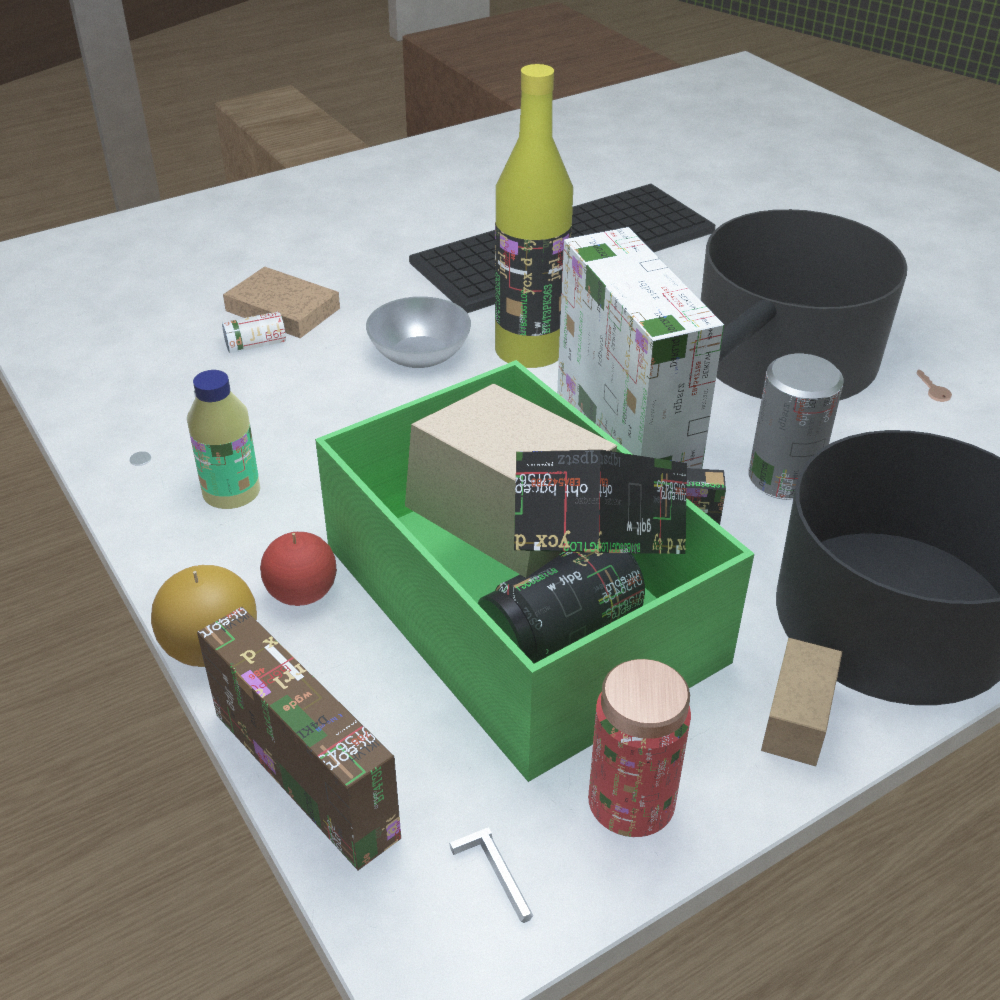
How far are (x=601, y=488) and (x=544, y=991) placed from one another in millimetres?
321

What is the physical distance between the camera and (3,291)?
4.474ft

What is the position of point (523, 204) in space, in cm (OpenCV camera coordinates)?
(2.2, -28.1, 113.4)

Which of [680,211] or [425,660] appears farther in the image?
[680,211]

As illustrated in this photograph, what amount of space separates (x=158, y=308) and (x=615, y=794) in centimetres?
82.1

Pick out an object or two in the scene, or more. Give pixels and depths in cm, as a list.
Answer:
- key [935,389]: 122.4 cm
- box [482,468]: 90.3 cm

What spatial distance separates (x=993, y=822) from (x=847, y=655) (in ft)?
3.26

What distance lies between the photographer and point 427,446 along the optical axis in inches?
36.73

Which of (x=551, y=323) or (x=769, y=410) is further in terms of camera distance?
(x=551, y=323)

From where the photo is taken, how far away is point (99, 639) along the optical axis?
1.98 meters

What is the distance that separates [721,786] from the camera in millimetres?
860

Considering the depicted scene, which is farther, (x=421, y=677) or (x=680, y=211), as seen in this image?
(x=680, y=211)

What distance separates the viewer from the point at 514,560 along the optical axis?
36.19 inches

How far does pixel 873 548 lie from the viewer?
104.3 centimetres

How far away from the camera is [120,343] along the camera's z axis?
50.59 inches

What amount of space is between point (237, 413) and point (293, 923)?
858 mm

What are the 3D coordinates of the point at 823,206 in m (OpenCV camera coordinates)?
(0.415, -0.377, 1.532)

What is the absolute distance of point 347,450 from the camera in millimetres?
989
